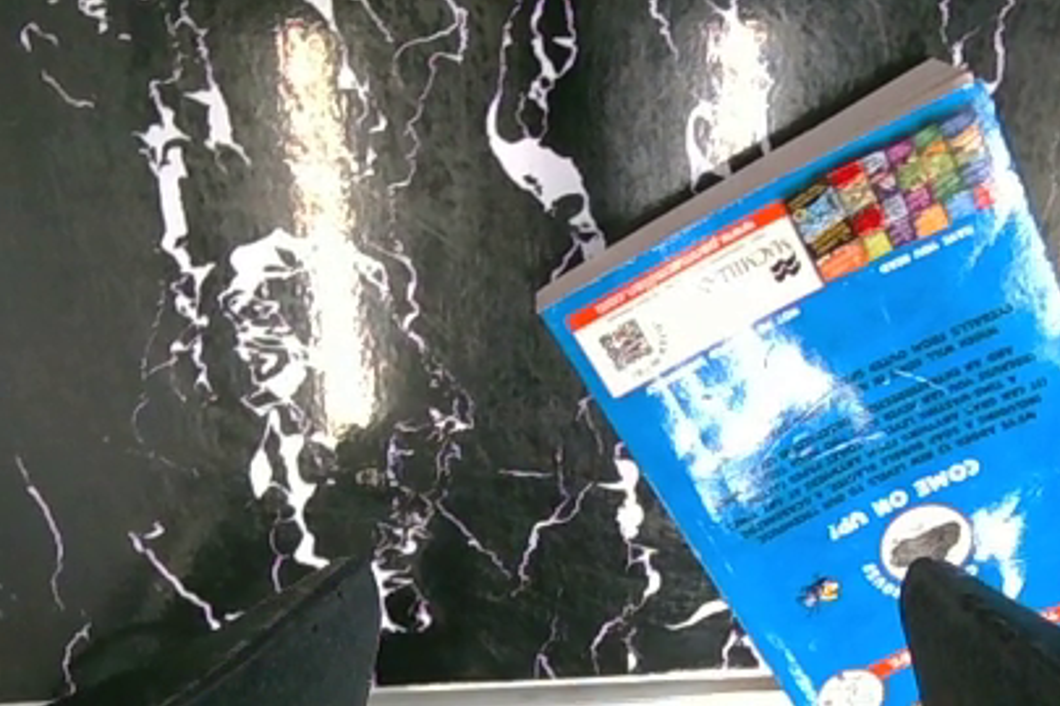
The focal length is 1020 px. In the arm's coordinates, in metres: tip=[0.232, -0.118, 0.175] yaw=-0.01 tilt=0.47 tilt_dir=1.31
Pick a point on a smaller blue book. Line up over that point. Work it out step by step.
Smaller blue book: at (830, 354)
Where the gripper would land: (592, 308)
Error right in the image ≈ 0.068 m
Error up in the image ≈ -0.013 m
Image right, in the arm's axes = (cos(yaw), sin(yaw)) = (cos(-0.01), sin(-0.01)) = (1.000, -0.010)
Image up, in the arm's axes = (-sin(yaw), cos(yaw)) = (0.010, 1.000)
Move = error right × image right + error up × image up = 0.068 × (1.000, -0.010) + (-0.013) × (0.010, 1.000) = (0.068, -0.014) m
New position = tip + move = (0.232, -0.118) + (0.068, -0.014) = (0.300, -0.132) m
Distance to move = √(0.068² + (-0.014)²) = 0.069 m
Lined up before the move (within 0.02 m)? 0.069 ≥ 0.02, so no
